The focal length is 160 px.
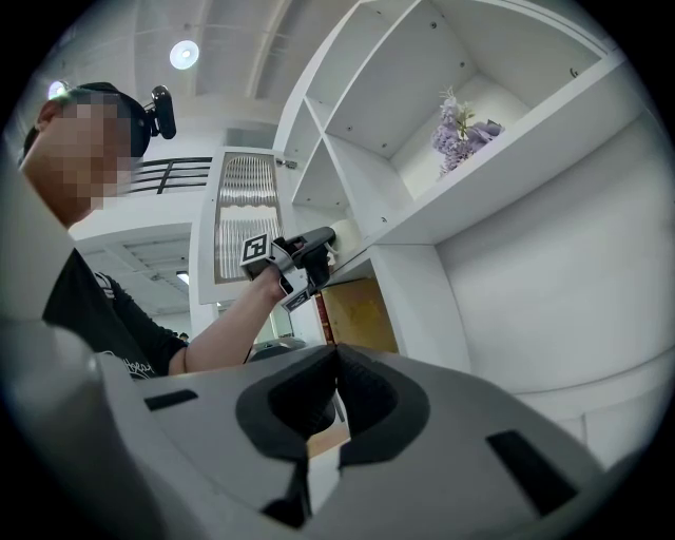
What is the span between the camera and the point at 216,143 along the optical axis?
2065 millimetres

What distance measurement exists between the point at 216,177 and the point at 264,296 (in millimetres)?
498

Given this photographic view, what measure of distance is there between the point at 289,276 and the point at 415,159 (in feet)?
1.464

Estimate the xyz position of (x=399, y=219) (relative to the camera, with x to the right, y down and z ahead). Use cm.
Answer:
(8.0, -6.4, 19.7)

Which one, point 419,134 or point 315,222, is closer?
point 419,134

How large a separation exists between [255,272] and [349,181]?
0.251 meters

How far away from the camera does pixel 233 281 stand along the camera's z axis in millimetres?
371

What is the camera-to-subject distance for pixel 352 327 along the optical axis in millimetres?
367

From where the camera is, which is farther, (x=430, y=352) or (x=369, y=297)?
(x=369, y=297)

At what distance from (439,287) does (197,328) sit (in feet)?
5.408

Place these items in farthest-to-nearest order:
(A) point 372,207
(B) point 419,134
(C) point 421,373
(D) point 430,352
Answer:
(B) point 419,134
(A) point 372,207
(D) point 430,352
(C) point 421,373

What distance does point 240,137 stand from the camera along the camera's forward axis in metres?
2.326

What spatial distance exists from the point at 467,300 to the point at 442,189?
288 mm

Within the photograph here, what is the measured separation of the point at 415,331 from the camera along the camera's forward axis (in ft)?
0.740

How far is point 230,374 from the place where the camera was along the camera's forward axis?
0.060 meters

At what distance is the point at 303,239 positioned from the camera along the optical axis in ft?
0.997

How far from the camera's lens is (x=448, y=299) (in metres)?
0.304

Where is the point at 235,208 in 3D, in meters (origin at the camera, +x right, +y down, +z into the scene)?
(-0.324, -0.193, 0.440)

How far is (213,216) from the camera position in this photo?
0.395 m

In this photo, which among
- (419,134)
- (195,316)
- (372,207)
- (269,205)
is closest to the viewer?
(372,207)

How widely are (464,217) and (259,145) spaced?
3907mm

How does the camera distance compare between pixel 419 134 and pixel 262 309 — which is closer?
pixel 262 309

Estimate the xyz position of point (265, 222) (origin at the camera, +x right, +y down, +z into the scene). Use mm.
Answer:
(-231, -150, 473)
